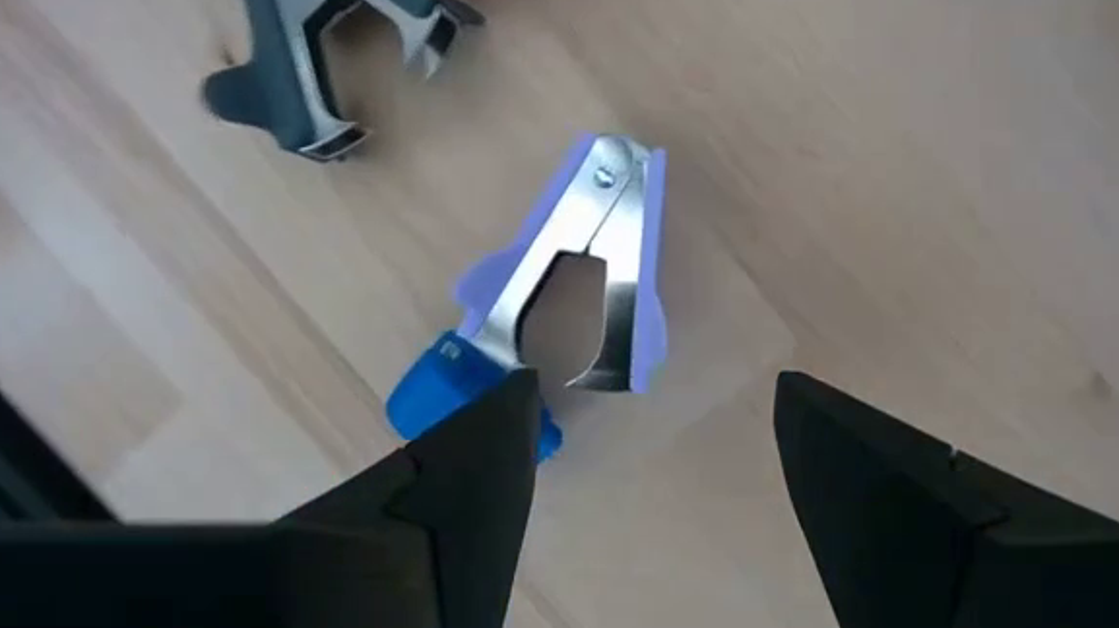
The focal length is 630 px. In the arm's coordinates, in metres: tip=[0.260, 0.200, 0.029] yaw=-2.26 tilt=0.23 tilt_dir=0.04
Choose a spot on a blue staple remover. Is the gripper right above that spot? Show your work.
Blue staple remover: pixel (567, 293)
Going straight down, the gripper lands at: (676, 335)
Gap right in the picture ≈ -0.026 m
Gap up in the picture ≈ 0.010 m
Picture right, in the arm's axes = (cos(yaw), sin(yaw)) = (cos(-2.26), sin(-2.26)) = (-0.636, -0.772)
Picture up, in the arm's axes = (-sin(yaw), cos(yaw)) = (0.772, -0.636)
Move = gap right · picture right + gap up · picture up = -0.026 · (-0.636, -0.772) + 0.010 · (0.772, -0.636) = (0.024, 0.014) m
New position = tip + move = (0.260, 0.200) + (0.024, 0.014) = (0.284, 0.214) m
Distance to move = √(0.024² + 0.014²) = 0.028 m
Lined up (within 0.02 m)? 0.028 ≥ 0.02, so no
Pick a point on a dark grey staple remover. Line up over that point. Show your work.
Dark grey staple remover: pixel (274, 64)
Going straight down, the gripper lands at: (676, 335)
Gap right in the picture ≈ -0.084 m
Gap up in the picture ≈ 0.061 m
Picture right, in the arm's axes = (cos(yaw), sin(yaw)) = (cos(-2.26), sin(-2.26)) = (-0.636, -0.772)
Picture up, in the arm's axes = (-sin(yaw), cos(yaw)) = (0.772, -0.636)
Move = gap right · picture right + gap up · picture up = -0.084 · (-0.636, -0.772) + 0.061 · (0.772, -0.636) = (0.101, 0.026) m
New position = tip + move = (0.260, 0.200) + (0.101, 0.026) = (0.361, 0.226) m
Distance to move = √(0.101² + 0.026²) = 0.104 m
Lined up before moving (within 0.02 m)? 0.104 ≥ 0.02, so no
